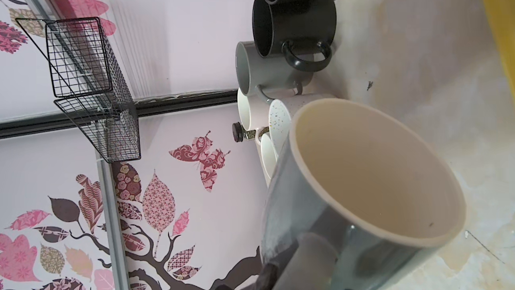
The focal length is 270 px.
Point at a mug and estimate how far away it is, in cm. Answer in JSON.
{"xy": [293, 29], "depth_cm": 35.1}
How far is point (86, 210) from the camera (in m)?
0.736
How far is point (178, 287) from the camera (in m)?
0.740
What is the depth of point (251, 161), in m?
0.899
